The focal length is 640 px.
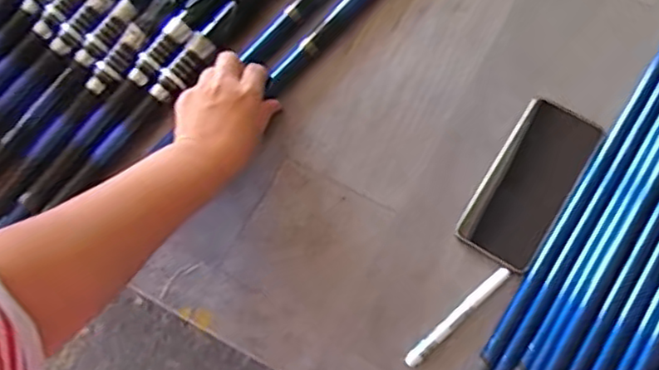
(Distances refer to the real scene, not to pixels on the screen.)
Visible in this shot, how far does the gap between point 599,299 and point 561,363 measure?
2.56 inches

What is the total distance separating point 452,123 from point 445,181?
6.0 centimetres

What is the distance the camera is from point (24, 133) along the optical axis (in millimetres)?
625

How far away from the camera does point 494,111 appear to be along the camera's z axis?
613 millimetres

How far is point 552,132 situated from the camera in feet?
1.939

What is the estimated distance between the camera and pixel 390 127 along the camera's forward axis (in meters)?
0.618

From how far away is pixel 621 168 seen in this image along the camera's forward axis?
1.877 ft

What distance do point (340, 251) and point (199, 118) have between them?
17.3 centimetres

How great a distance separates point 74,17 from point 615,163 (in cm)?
54.1

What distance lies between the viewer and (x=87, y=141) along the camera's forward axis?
61.9cm

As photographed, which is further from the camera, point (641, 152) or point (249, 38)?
point (249, 38)

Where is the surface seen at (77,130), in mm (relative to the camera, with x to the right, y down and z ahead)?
(-236, -50, 624)

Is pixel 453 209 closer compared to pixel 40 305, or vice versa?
pixel 40 305

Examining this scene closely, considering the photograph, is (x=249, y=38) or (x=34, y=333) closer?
(x=34, y=333)

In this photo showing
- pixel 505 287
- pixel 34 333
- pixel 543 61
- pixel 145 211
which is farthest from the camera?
pixel 543 61

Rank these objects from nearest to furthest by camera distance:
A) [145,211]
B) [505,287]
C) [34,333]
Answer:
[34,333] → [145,211] → [505,287]

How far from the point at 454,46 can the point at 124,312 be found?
1.018 metres

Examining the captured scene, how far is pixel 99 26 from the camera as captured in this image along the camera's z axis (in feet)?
2.132

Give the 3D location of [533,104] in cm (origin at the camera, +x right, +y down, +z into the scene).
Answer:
(19.3, -7.6, 59.5)

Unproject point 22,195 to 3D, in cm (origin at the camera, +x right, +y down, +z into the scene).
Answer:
(-27.9, 1.0, 60.3)

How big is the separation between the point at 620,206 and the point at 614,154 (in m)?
0.054

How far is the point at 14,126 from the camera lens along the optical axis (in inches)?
24.74

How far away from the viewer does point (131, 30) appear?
0.646 meters
